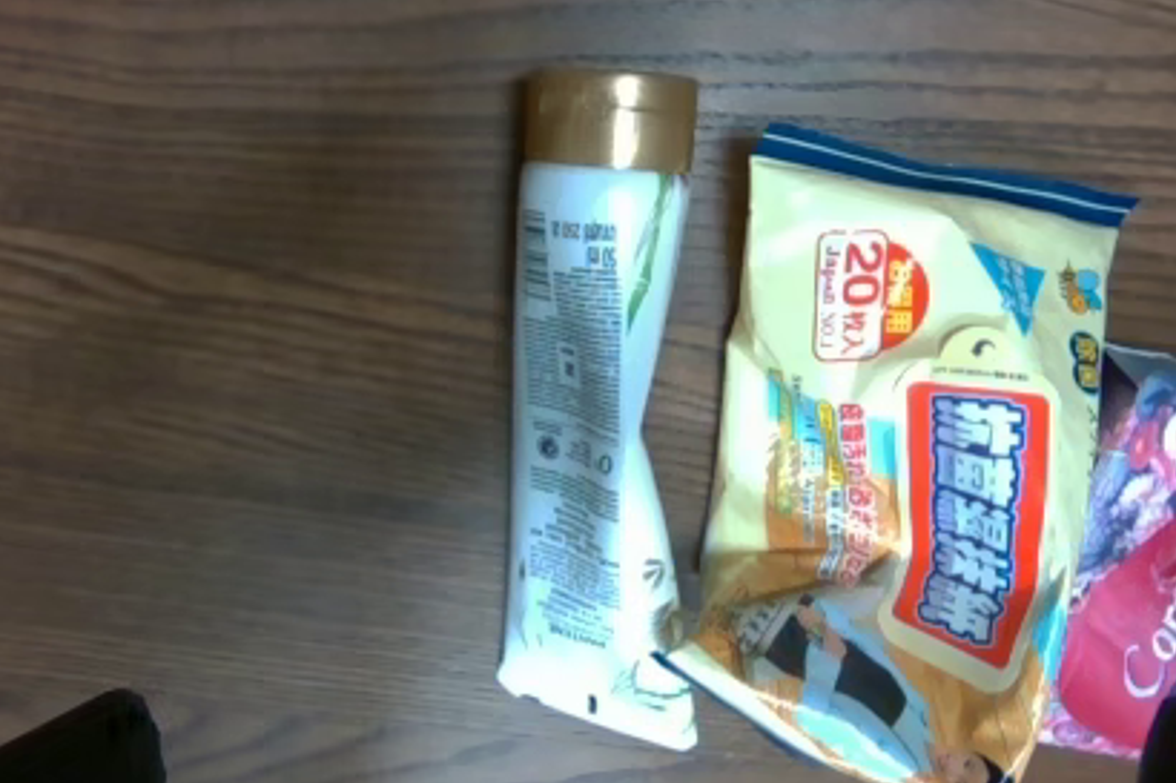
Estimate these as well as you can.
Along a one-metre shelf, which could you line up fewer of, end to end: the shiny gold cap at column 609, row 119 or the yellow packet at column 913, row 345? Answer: the yellow packet
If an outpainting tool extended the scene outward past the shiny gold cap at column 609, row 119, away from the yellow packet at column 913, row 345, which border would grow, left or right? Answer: left
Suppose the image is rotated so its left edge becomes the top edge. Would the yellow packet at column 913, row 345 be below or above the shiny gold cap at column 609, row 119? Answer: below
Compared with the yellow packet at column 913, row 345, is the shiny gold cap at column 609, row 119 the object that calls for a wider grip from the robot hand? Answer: no
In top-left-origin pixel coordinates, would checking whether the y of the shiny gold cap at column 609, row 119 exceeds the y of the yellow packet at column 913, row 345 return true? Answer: no
